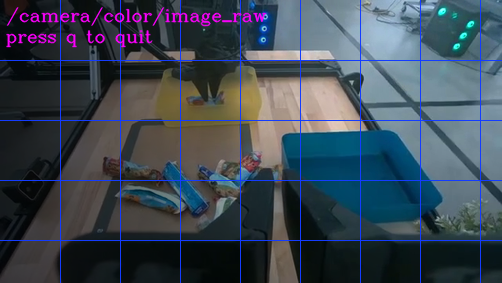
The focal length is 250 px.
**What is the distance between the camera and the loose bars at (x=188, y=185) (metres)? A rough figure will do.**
0.48 m

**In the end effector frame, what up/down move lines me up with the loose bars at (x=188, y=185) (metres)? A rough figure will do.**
down by 0.19 m

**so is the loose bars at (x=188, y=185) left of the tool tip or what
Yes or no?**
yes

